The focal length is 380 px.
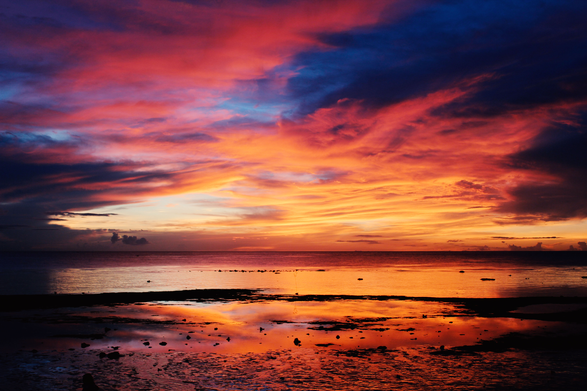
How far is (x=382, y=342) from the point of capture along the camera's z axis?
80.8 ft

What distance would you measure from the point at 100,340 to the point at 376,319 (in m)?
21.4

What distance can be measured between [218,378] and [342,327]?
14286 millimetres

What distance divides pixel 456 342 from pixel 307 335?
9747 millimetres

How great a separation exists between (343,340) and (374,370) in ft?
20.8

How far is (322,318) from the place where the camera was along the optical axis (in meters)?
33.4

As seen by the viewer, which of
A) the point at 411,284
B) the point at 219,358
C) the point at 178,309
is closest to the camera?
the point at 219,358

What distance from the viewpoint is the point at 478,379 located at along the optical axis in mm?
17688

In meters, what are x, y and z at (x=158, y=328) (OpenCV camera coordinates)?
(-10.22, 10.04, 28.98)

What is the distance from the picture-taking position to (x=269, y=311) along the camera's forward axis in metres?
38.3

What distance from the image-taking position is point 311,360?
20.4 metres

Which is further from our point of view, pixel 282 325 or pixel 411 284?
pixel 411 284

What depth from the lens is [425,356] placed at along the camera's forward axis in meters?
21.3

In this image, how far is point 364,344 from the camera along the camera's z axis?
23.9 meters

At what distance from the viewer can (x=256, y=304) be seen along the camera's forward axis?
44031mm

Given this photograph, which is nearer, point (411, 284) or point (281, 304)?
point (281, 304)

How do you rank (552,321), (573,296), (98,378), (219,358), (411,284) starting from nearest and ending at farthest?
(98,378) → (219,358) → (552,321) → (573,296) → (411,284)

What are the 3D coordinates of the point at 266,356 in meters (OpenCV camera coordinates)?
(-1.48, 8.86, 21.16)

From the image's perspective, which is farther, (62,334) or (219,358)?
(62,334)

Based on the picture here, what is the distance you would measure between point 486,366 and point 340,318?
15.4m

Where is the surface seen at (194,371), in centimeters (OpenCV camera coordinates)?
(-474, 845, 1845)

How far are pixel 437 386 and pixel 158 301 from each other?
36.8 meters

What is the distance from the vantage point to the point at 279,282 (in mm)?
77812
